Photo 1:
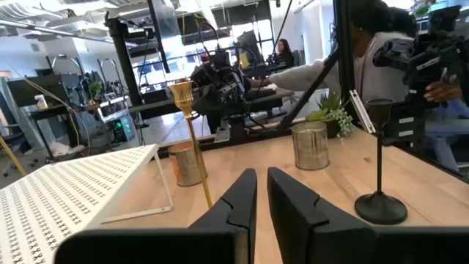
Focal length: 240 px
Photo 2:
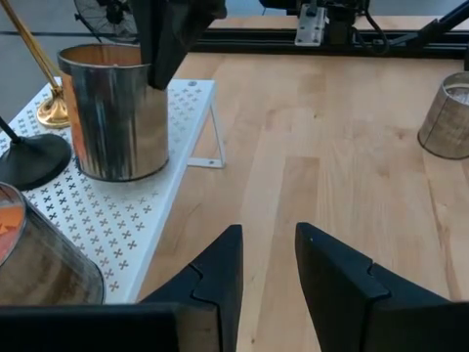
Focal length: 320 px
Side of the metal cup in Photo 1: right.
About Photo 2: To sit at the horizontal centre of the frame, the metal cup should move right.
